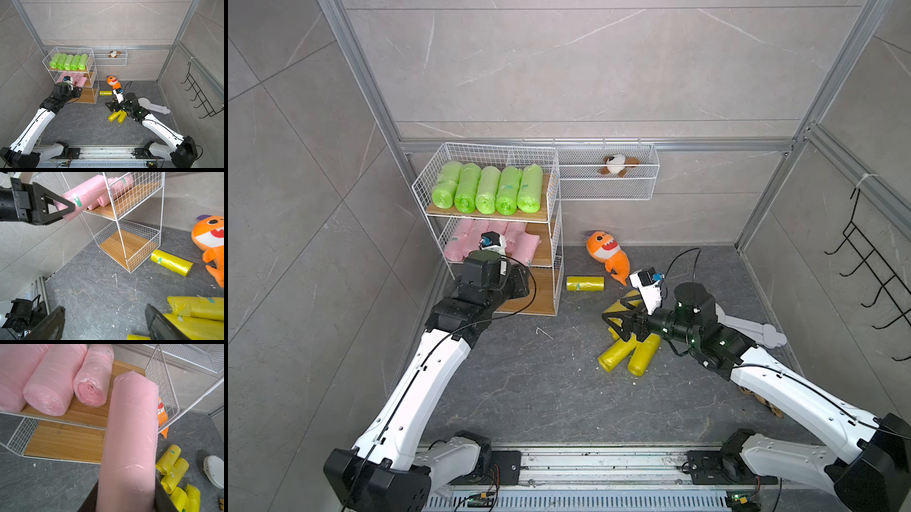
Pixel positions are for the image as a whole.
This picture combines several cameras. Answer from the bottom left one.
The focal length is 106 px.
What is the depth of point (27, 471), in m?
0.308
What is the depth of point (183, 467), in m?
0.433
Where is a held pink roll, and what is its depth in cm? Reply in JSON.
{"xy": [130, 438], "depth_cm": 7.3}
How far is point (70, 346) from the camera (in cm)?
17.1
